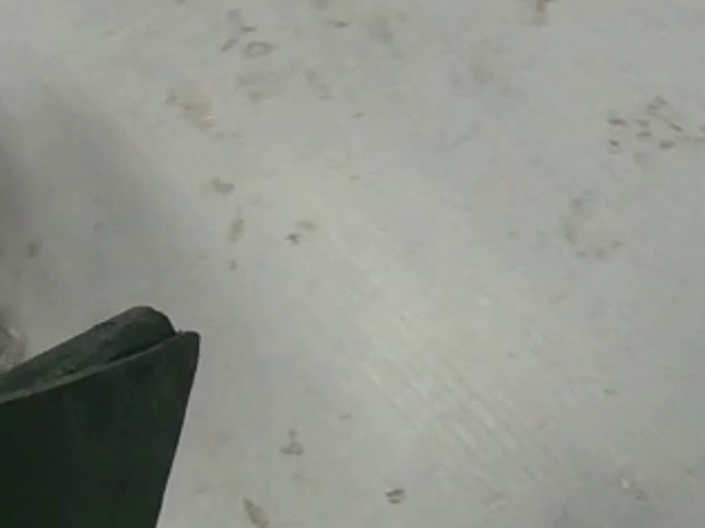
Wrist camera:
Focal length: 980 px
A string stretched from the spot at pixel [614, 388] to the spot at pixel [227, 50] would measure 18.8 centimetres.
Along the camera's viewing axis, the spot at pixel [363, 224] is 34.4 centimetres out.
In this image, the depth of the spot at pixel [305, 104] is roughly 36.0 centimetres.
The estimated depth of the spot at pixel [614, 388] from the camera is 31.8 centimetres.
